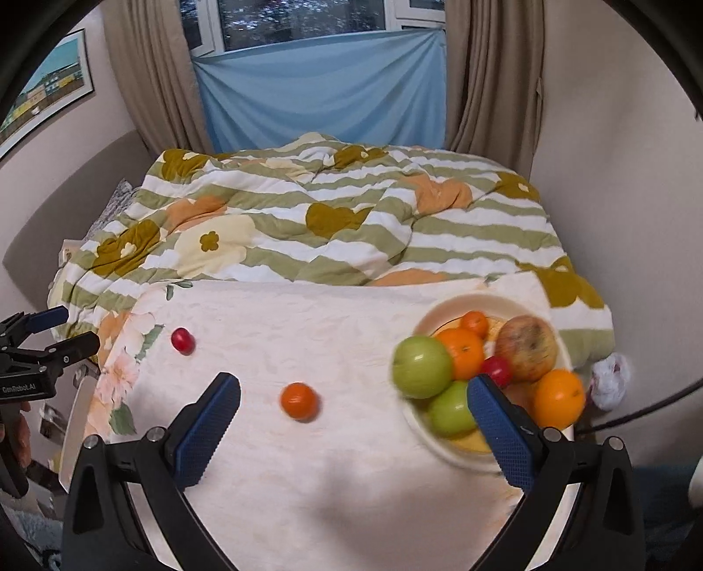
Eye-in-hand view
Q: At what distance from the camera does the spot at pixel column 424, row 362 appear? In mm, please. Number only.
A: 200
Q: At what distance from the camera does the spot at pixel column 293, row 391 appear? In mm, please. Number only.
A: 243
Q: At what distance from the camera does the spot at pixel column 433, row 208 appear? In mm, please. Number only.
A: 746
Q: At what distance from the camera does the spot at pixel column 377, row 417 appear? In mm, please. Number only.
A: 251
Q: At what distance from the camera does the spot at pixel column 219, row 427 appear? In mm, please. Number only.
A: 83
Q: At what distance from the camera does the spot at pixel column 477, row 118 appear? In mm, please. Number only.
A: 940
